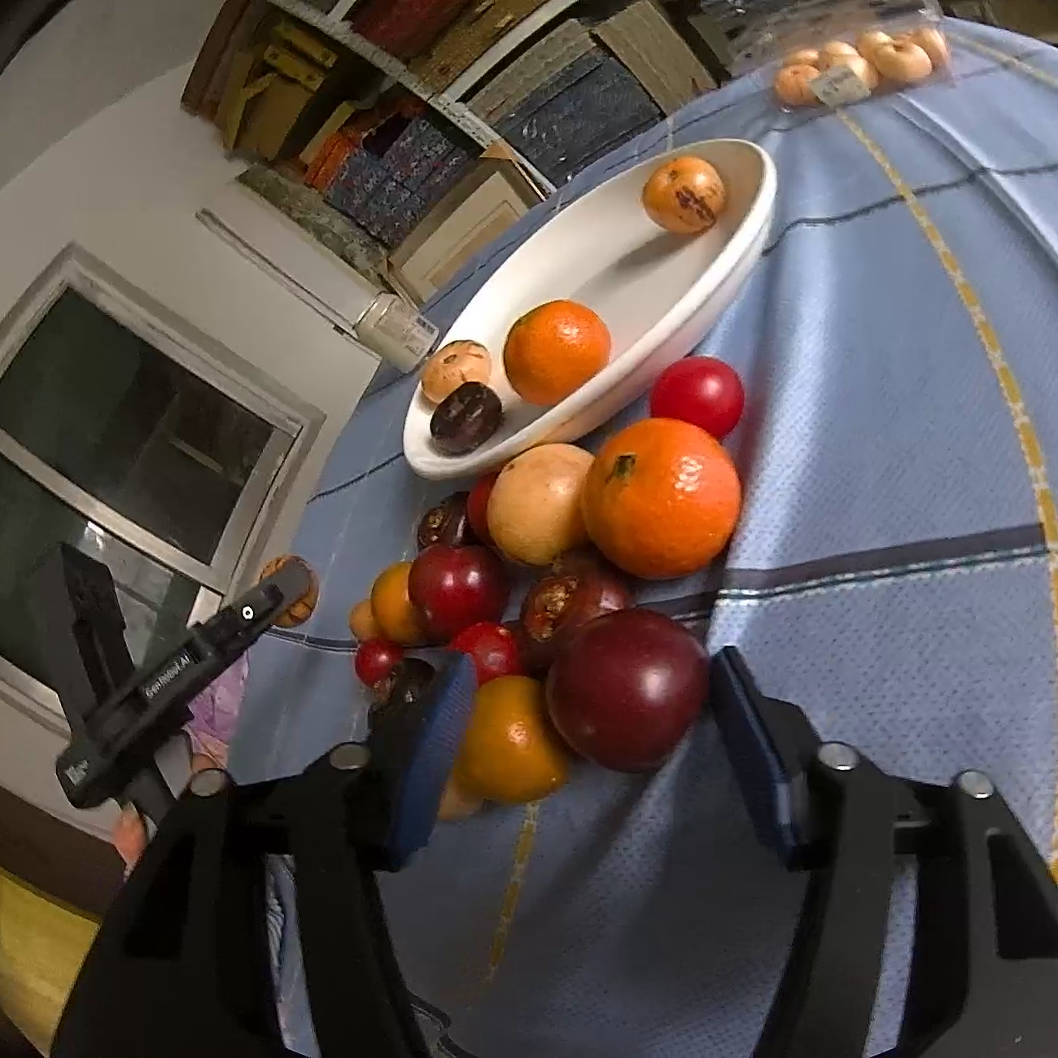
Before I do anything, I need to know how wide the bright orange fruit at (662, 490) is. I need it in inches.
Approximately 1.6 inches.

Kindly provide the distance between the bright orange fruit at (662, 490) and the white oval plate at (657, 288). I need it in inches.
Approximately 6.2 inches.

